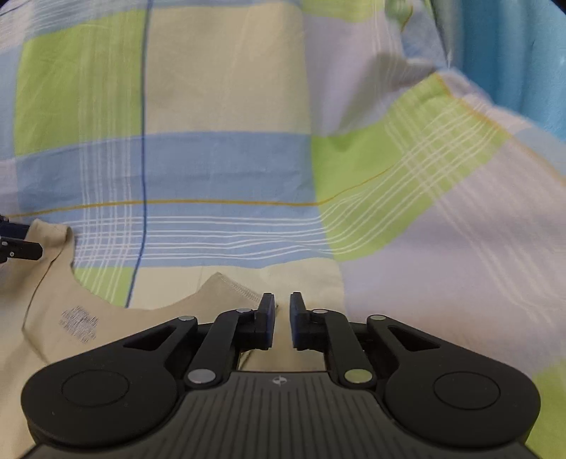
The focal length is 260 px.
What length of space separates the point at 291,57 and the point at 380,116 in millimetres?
110

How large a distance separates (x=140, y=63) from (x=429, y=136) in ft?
0.912

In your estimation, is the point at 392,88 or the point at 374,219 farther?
the point at 392,88

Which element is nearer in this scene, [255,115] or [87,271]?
[87,271]

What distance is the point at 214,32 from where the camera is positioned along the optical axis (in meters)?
0.201

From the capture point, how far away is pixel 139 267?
0.664ft

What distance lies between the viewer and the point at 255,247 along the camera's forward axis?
0.736 ft

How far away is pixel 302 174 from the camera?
0.847ft

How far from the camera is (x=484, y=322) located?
0.277 feet

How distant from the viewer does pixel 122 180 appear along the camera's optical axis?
24.1cm

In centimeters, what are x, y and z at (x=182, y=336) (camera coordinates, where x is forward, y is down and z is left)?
(7.7, 3.1, 3.2)

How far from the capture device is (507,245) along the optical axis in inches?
3.40

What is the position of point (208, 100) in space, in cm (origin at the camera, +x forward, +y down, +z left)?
(22.9, -14.0, 7.3)

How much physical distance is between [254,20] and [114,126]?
18.5 centimetres

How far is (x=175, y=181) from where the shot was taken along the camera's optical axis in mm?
250

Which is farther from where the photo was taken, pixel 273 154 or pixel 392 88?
pixel 273 154

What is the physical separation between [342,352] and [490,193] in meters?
0.109

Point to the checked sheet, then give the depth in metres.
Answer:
(229, 170), 0.253 metres
